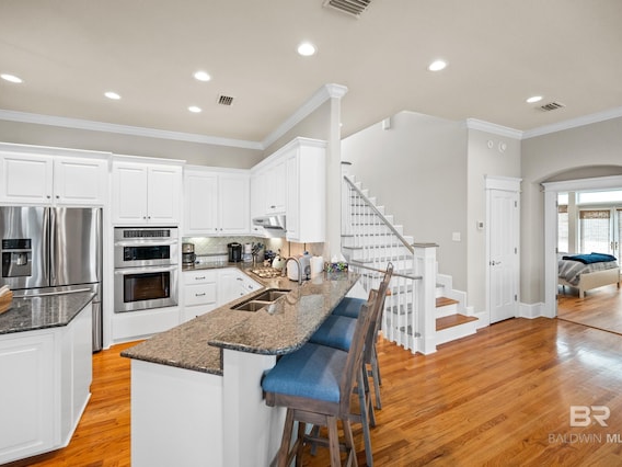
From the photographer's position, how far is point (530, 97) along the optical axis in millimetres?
3638

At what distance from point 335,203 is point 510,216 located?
346 cm

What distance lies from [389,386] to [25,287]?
413cm

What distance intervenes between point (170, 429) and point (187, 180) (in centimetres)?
387

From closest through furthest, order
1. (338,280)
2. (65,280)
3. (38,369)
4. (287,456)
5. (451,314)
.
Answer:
1. (287,456)
2. (38,369)
3. (338,280)
4. (65,280)
5. (451,314)

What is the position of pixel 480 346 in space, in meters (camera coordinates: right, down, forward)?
(2.18, 1.46, 3.86)

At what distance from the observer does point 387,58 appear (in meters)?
2.74

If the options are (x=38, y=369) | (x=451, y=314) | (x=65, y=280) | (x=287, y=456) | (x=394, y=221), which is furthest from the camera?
(x=394, y=221)

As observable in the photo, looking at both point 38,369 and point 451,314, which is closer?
point 38,369

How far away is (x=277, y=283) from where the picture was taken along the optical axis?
3.16 meters

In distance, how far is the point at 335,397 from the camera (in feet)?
4.41

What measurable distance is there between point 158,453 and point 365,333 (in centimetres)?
120

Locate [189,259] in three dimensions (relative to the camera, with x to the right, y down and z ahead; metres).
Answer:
(-1.98, 0.42, 4.92)

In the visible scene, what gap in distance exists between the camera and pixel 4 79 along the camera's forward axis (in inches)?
122

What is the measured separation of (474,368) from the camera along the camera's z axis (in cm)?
326

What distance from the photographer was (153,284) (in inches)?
163

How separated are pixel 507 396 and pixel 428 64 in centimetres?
317

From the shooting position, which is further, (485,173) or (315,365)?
(485,173)

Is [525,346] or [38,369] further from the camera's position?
[525,346]

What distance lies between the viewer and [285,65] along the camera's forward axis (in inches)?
112

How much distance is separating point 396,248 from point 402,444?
312 cm

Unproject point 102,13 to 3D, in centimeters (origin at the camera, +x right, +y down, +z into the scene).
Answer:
(-150, -158, 217)

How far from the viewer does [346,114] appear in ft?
13.2
